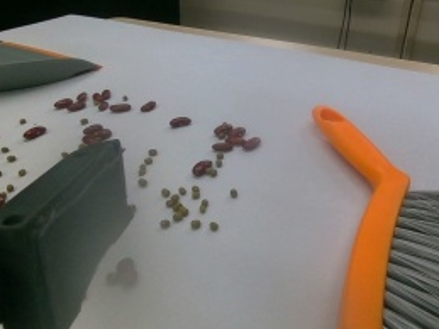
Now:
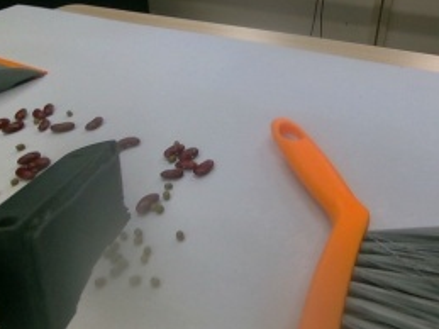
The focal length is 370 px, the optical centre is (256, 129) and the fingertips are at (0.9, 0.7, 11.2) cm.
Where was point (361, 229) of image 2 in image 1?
[402, 191]
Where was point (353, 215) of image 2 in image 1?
[394, 180]
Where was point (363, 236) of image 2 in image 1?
[404, 196]
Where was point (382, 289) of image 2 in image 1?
[426, 235]
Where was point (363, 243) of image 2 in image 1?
[405, 200]
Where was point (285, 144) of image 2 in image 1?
[327, 125]
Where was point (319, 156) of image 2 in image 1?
[360, 133]
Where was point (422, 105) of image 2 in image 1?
out of view
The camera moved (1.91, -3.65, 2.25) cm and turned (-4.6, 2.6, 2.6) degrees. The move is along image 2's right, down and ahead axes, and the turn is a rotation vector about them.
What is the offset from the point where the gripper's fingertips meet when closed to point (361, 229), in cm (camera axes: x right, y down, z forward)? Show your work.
Same point in image 1: (402, 191)
Lens distortion: small
Corrected for the turn = (402, 191) rotated by (4.6, -2.6, -2.6) degrees = (384, 154)
Parallax in y = 154 - 229 = -75 px
Pixels from centre = 154 - 129 = 25 px
Depth = (focal length * move down - pixels from centre * move ahead) / parallax = (370 * (-3.65) - 25 * 2.25) / (-75) = (-1350.5 - 56.25) / (-75) = -1406.75 / (-75) = 18.8 cm
Right of the camera = (x - centre x) * depth / focal length = (361 - 256) * 18.8 / 370 = 5.3 cm
Down from the camera = (y - centre y) * depth / focal length = (229 - 129) * 18.8 / 370 = 5.1 cm
From the fingertips = (right, down, depth) - fingertips = (5.3, 5.1, 18.8) - (0.9, 0.7, 11.2) = (4.4, 4.4, 7.6) cm
Would closing now pinch that exact spot? no
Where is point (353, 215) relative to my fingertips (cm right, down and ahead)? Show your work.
Same point in image 1: (394, 180)
Lens distortion: small
Corrected for the turn = (394, 180) rotated by (4.6, -2.6, -2.6) degrees = (376, 144)
Parallax in y = 144 - 215 = -71 px
Pixels from centre = 144 - 129 = 15 px
Depth = (focal length * move down - pixels from centre * move ahead) / parallax = (370 * (-3.65) - 15 * 2.25) / (-71) = (-1350.5 - 33.75) / (-71) = -1384.25 / (-71) = 19.5 cm
Right of the camera = (x - centre x) * depth / focal length = (353 - 256) * 19.5 / 370 = 5.1 cm
Down from the camera = (y - centre y) * depth / focal length = (215 - 129) * 19.5 / 370 = 4.5 cm
From the fingertips = (right, down, depth) - fingertips = (5.1, 4.5, 19.5) - (0.9, 0.7, 11.2) = (4.2, 3.8, 8.3) cm
Would closing now pinch that exact spot? no
